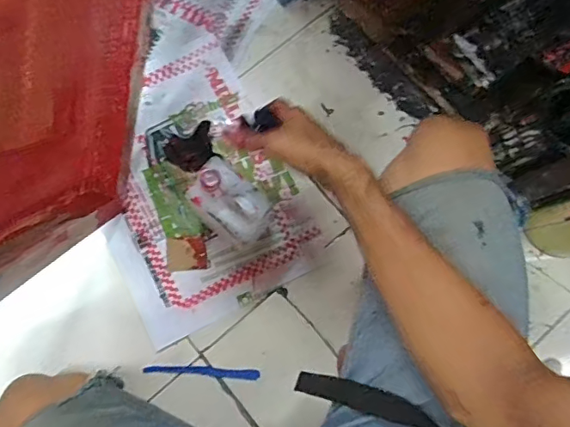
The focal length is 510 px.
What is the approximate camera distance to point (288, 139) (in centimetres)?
50.6

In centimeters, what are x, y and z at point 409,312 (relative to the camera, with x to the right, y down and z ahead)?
(10.6, 8.4, 45.0)

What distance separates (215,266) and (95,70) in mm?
329

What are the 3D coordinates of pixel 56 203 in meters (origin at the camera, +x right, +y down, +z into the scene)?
(-0.292, -0.013, 0.627)

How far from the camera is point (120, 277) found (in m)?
0.752

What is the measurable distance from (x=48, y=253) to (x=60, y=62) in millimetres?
222

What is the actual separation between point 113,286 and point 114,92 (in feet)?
0.949

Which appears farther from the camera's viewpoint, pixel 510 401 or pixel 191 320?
pixel 191 320

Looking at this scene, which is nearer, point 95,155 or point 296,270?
point 95,155

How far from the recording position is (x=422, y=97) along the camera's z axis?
81.9 centimetres

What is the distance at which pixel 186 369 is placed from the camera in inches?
29.16

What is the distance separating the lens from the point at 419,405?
1.563 ft

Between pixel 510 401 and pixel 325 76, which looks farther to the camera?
pixel 325 76

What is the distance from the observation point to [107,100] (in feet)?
2.128

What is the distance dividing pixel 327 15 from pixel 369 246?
20.07 inches

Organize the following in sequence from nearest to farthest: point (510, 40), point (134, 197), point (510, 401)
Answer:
point (510, 401) < point (510, 40) < point (134, 197)

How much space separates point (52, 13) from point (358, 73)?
0.488 meters

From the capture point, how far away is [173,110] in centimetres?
79.1

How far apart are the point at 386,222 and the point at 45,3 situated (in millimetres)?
399

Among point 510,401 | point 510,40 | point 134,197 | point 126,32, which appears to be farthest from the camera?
point 134,197

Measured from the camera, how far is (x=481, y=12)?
0.682 m

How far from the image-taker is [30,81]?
509mm

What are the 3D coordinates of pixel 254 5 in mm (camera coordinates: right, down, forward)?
(-52, -348, 826)
